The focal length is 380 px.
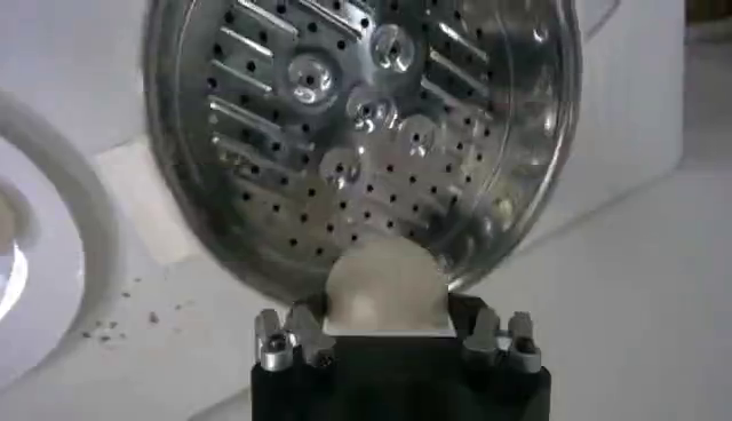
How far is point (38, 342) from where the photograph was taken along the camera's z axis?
399 mm

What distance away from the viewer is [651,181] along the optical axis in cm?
67.6

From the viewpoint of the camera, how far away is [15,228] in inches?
14.57

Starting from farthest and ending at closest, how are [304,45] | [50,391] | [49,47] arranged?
1. [50,391]
2. [49,47]
3. [304,45]

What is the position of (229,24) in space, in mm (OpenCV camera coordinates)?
(-100, -136, 265)

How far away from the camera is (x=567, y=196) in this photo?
2.035 feet

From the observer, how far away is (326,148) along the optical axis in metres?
0.314

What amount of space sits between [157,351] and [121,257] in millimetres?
127

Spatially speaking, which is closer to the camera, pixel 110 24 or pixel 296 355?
pixel 296 355

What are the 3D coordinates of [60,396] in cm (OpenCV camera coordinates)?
(-35.9, 20.6, 43.3)

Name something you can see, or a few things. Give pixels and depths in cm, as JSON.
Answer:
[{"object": "perforated tray", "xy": [366, 126], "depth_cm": 31.9}]

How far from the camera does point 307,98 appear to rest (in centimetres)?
29.9

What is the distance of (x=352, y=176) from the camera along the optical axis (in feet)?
1.079

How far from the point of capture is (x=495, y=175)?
33.1 centimetres

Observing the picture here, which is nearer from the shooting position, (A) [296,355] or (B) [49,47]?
(A) [296,355]

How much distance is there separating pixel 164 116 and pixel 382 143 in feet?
0.553

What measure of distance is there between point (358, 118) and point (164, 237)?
0.562 ft

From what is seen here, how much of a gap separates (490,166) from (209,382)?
0.440 metres
